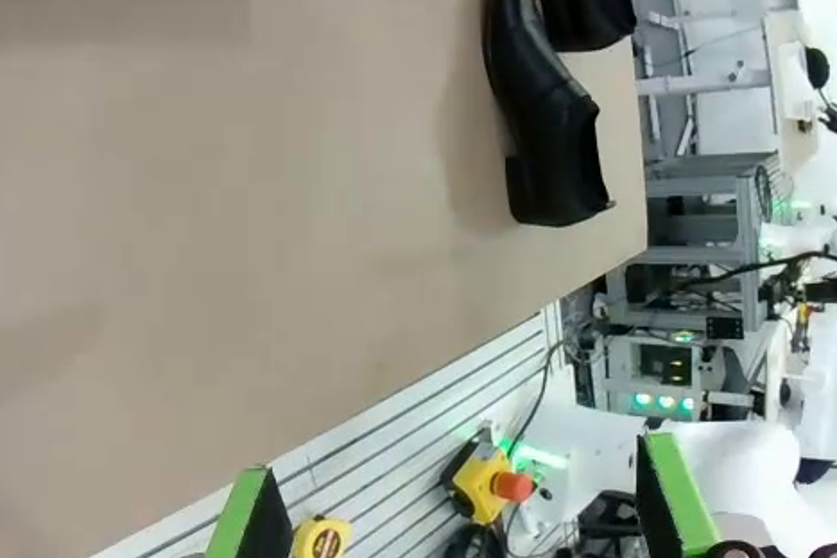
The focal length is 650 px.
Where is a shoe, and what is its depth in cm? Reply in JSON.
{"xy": [552, 174], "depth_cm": 62.7}
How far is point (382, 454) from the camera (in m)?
0.739
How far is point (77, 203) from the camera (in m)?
0.331
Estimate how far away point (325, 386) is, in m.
0.489
